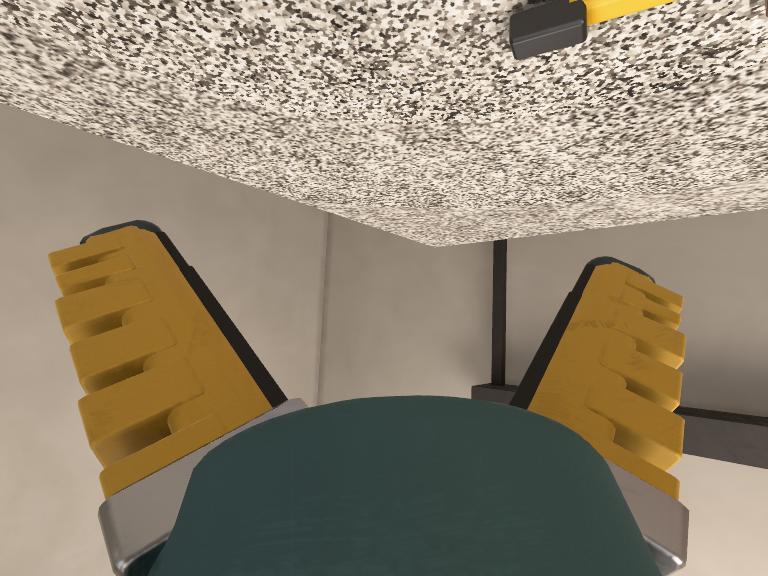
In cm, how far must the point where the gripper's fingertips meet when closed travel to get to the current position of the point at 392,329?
192.4

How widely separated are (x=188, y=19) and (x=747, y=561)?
1.734 m

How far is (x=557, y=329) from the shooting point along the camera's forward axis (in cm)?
8.9

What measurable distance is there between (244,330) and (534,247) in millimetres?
1401

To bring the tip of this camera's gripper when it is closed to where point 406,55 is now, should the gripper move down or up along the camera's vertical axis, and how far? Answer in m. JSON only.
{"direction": "up", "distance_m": 0.216}

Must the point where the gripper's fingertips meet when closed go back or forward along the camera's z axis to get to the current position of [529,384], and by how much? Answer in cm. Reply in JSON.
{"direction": "back", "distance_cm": 4.3}

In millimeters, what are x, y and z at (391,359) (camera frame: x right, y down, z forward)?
(38, 358, 2014)

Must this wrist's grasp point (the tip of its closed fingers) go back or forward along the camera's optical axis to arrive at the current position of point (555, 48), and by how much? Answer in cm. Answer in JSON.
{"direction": "forward", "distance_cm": 19.8}

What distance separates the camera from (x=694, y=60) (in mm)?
366

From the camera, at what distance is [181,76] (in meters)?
0.424

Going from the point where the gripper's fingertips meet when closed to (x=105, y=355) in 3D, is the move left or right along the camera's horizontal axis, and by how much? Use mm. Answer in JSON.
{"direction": "left", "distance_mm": 45}

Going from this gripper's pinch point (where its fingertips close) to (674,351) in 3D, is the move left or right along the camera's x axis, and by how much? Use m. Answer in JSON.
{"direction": "right", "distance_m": 0.061}

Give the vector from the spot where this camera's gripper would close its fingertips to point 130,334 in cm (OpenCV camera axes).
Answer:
(-4.4, 1.0, -4.8)

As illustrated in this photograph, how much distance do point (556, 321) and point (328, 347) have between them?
228.3cm

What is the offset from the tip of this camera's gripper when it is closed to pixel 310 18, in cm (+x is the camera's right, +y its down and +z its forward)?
(-6.1, -22.4, 21.8)

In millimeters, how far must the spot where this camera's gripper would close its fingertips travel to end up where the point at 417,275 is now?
1855

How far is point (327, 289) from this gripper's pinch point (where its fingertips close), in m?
2.285

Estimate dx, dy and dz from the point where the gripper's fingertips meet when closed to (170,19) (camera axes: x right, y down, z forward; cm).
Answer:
(-18.2, -22.9, 22.6)

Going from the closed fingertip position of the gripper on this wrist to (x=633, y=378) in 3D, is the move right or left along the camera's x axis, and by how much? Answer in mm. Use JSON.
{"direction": "right", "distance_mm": 48}

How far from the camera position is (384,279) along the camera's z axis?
2100 millimetres
